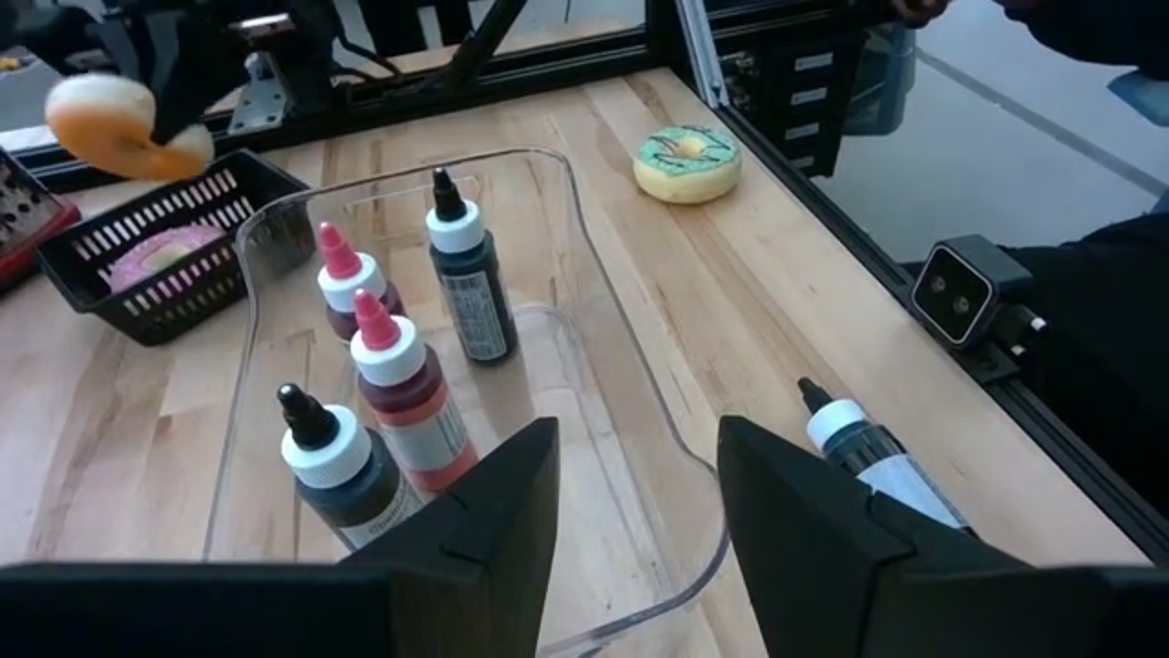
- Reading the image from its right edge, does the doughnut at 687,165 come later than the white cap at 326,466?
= no
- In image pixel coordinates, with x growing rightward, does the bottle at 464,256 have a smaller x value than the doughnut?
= yes
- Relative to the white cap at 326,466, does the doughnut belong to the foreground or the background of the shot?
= the background
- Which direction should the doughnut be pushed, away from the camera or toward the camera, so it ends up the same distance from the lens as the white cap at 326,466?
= toward the camera
